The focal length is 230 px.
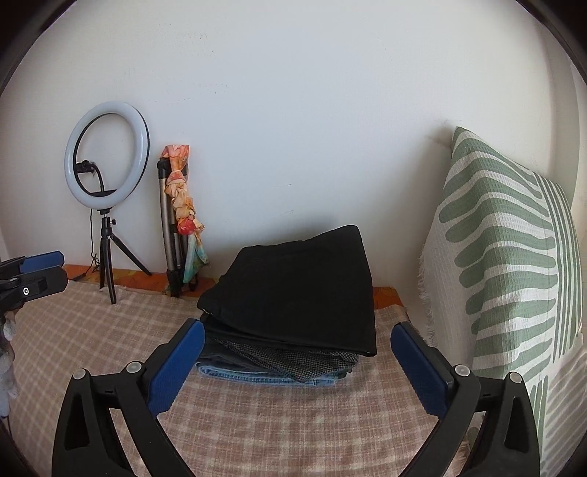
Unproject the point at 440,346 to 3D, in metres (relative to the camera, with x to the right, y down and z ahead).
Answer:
(0.270, 0.172, 0.335)

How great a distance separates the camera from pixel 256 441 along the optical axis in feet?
0.733

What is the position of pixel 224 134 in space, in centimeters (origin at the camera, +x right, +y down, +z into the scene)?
(-13.8, -23.1, 37.5)

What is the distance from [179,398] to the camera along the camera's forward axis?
26.2cm

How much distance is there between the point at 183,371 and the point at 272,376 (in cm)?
25.9

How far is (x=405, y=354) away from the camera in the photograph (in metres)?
0.085

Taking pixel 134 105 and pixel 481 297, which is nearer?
pixel 481 297

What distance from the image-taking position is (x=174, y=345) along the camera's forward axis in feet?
0.256

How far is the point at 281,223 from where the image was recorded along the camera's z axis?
1.542ft

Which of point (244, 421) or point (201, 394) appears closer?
point (244, 421)

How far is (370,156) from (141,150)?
18.55 inches

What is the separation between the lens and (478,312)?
28.6cm

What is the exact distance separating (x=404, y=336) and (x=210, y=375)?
1.067 ft

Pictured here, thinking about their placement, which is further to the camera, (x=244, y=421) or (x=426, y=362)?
(x=244, y=421)

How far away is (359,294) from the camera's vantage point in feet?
1.021

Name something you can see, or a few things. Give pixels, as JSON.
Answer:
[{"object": "green-and-white patterned pillow", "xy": [514, 264]}]

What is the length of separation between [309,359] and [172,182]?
36.9cm

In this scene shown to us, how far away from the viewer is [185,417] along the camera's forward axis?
0.774 feet
